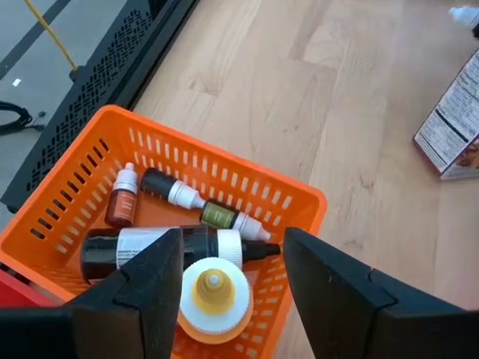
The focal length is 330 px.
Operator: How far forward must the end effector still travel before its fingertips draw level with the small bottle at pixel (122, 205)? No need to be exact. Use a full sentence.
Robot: In the gripper's forward direction, the gap from the tips to the small bottle at pixel (122, 205) measures 10 cm.
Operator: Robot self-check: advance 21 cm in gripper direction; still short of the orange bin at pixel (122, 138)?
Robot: Nope.
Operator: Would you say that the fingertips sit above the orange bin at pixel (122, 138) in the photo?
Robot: Nope.
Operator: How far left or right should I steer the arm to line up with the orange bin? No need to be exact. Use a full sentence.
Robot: The side-to-side move that centers the gripper on the orange bin is 7 cm to the left.
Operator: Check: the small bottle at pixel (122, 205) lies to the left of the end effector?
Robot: Yep.
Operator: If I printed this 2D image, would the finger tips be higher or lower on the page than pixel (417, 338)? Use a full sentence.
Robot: In the 2D image, the finger tips appear higher than pixel (417, 338).
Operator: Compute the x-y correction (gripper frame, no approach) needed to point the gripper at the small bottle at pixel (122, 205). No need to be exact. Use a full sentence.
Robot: To center the small bottle at pixel (122, 205) on the tool axis, the gripper moves 6 cm to the left and 3 cm down.
